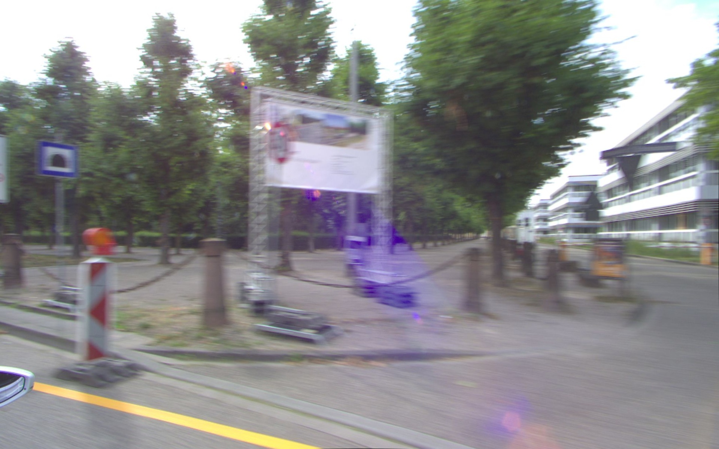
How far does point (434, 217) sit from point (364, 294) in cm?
2866

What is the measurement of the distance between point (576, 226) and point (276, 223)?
205 ft

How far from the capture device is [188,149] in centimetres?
1503

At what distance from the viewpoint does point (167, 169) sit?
16004mm

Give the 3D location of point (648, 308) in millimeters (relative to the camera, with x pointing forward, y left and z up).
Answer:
(7368, -5791, -1484)

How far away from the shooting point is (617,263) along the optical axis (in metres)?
7.98

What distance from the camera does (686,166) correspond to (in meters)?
30.5

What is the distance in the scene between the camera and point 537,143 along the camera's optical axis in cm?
810

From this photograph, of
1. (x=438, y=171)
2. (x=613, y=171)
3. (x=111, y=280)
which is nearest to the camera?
(x=111, y=280)

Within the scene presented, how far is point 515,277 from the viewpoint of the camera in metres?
12.1

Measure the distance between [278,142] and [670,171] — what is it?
37557mm

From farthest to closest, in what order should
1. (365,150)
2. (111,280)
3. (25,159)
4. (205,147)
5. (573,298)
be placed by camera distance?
(25,159) → (205,147) → (573,298) → (365,150) → (111,280)

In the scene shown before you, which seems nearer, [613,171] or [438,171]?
[438,171]

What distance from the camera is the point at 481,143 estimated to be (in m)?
8.33

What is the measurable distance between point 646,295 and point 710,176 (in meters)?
22.5

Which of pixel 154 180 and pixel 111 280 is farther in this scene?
pixel 154 180

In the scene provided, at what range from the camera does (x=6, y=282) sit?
31.1 ft

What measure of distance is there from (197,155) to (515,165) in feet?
41.8

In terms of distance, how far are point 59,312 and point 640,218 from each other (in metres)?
40.7

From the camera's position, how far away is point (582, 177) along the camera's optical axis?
218ft

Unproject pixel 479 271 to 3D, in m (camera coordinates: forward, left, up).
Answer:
(6.37, -2.07, -0.68)

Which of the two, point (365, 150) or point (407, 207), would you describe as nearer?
point (365, 150)

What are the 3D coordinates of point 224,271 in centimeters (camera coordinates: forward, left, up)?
(516, 190, -54)
